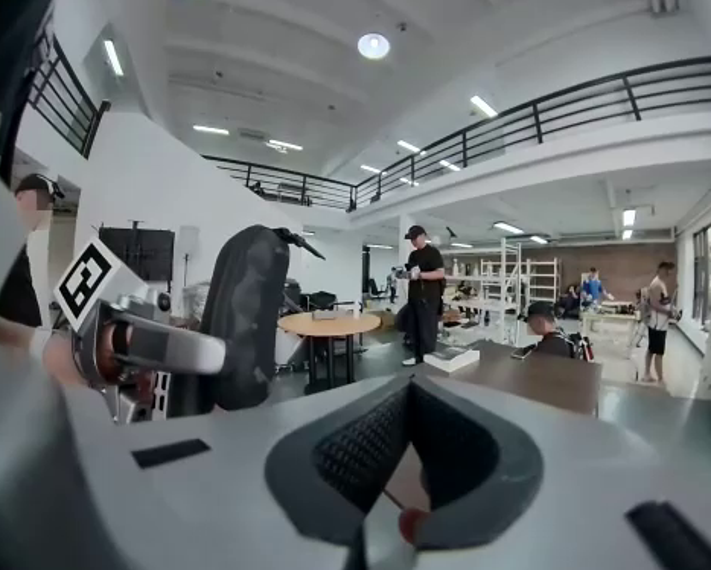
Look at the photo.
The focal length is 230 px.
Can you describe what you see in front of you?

Beyond your gripper is a large, bright indoor workspace with white walls, a railed upper level, tables, shelving and several people.

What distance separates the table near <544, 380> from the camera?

0.78 m

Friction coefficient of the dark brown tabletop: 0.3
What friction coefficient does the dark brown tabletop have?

The dark brown tabletop has a friction coefficient of 0.3.

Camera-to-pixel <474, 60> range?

2.72 m

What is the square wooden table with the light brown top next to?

That light brown table is round, not square; it's next to a person in black.

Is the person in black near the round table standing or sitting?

The person in black near the round table is standing.

